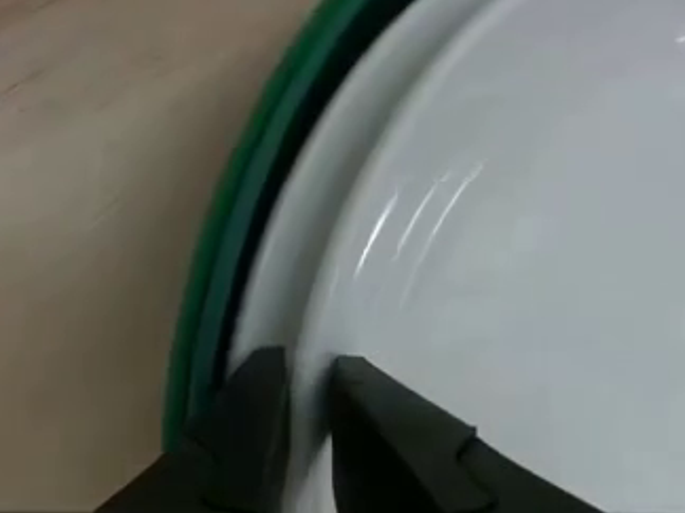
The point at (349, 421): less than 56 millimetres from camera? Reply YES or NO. NO.
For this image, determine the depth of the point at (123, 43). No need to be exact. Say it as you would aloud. One hundred four millimetres.
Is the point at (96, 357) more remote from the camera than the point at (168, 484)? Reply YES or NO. YES.
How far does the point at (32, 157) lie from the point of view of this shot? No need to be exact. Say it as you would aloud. Ninety-seven millimetres.
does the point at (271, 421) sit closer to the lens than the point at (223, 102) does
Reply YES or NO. YES.
